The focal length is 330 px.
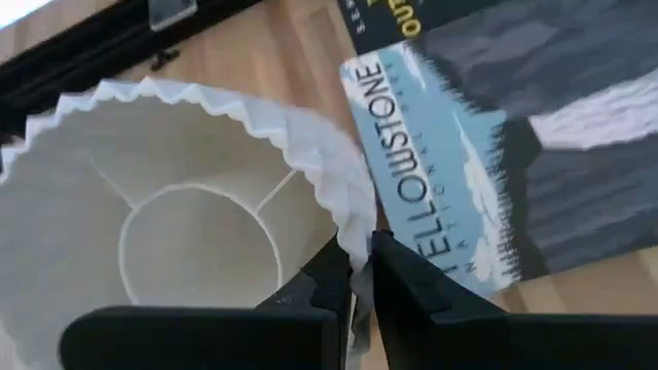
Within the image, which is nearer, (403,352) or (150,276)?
(403,352)

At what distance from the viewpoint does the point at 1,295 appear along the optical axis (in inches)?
4.70

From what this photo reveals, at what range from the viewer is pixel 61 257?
0.439ft

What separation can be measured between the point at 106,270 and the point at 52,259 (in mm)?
20

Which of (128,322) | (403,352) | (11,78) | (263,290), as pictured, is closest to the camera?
(128,322)

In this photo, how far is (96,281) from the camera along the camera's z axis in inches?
5.56

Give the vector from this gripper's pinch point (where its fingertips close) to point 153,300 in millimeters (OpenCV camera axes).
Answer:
(-90, 31, 38)

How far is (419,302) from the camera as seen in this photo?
6.1 cm

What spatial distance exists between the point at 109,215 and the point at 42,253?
0.026 meters

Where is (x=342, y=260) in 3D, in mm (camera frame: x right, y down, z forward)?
(3, 17, 80)

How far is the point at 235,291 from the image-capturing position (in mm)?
147

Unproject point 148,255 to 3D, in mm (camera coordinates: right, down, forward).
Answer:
(-82, 30, 148)

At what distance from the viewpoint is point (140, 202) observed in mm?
147

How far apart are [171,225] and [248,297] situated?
1.85 inches

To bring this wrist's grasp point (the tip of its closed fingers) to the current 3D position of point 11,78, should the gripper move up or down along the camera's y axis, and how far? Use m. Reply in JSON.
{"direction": "up", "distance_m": 0.139}

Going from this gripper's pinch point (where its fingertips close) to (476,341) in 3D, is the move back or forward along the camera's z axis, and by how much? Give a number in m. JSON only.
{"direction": "back", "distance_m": 0.069}

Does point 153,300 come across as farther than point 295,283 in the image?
Yes

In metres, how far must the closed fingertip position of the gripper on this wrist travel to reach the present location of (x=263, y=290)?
0.060

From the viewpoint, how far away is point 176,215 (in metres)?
0.147

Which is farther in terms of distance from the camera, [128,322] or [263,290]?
[263,290]

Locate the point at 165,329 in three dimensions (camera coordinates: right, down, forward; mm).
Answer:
(-18, 15, 35)

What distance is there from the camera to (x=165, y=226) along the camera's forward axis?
0.148m

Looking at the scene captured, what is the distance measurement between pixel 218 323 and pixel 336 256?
0.050 meters

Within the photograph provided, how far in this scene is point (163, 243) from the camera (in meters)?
0.148

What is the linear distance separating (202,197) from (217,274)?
35mm

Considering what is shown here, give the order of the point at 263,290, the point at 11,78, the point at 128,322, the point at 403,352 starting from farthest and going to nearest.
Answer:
the point at 11,78 > the point at 263,290 > the point at 403,352 > the point at 128,322
